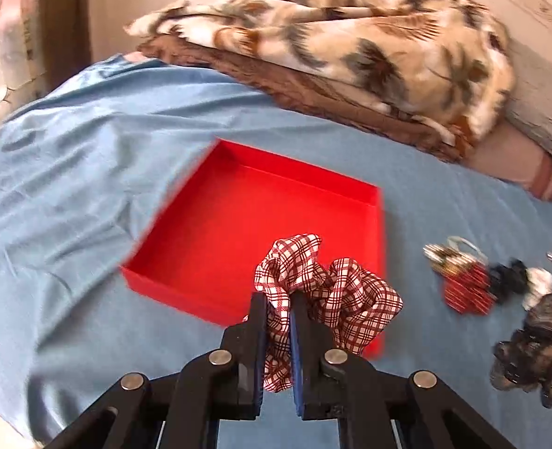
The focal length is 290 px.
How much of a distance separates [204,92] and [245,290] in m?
0.44

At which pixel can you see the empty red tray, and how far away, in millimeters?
[196,212], 331 millimeters

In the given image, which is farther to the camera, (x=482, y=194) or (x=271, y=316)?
(x=482, y=194)

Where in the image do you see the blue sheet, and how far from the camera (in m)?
(47, 192), 0.305 m

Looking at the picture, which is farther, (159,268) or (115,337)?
(159,268)

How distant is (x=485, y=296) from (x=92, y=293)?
45.6 cm

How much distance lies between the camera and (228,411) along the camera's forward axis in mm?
63

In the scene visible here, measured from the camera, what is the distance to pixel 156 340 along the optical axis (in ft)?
0.73

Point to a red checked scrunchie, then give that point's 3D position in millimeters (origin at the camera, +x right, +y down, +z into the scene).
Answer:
(326,287), at (21, 27, 119)

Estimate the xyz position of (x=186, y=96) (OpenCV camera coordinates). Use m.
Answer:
(-0.180, -0.257, 0.516)

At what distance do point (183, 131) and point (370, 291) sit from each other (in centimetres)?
42.1

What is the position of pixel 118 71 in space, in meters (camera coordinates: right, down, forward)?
(-0.370, -0.360, 0.530)

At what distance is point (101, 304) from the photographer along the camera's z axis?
0.755 ft

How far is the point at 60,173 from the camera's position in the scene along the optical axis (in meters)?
0.33

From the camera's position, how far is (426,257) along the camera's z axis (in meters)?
0.35

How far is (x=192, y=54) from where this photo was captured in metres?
0.59

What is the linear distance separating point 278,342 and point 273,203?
10.75 inches

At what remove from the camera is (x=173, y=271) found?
274 millimetres

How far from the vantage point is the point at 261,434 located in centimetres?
18.7
